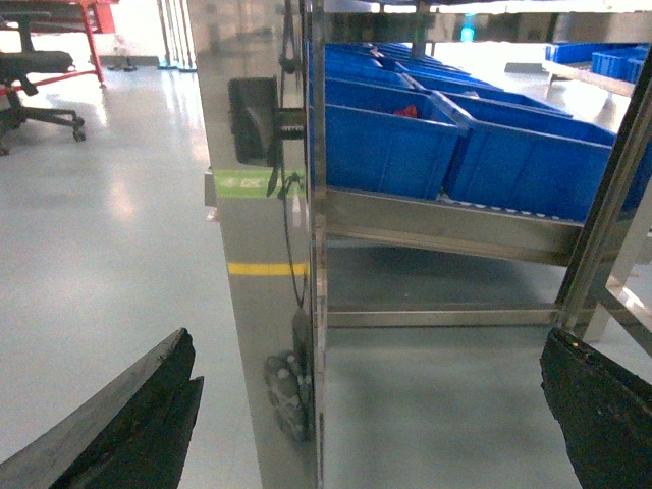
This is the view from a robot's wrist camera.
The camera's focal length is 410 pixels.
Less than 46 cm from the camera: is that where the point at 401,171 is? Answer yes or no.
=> No.
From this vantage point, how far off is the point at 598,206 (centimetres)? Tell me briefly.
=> From the viewpoint of this photo, the point at 598,206 is 79.4 cm away.
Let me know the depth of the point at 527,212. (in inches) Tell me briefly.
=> Relative to the camera, the point at 527,212 sits at a depth of 35.6 in.
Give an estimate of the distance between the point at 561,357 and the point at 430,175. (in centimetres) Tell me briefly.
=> The straight-line distance between the point at 561,357 and the point at 430,175 is 79.8 cm.
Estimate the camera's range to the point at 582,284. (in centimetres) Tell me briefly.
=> Relative to the camera, the point at 582,284 sits at a depth of 85.4 cm.
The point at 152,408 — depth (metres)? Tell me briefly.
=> The estimated depth of the point at 152,408 from the camera is 0.079 m.
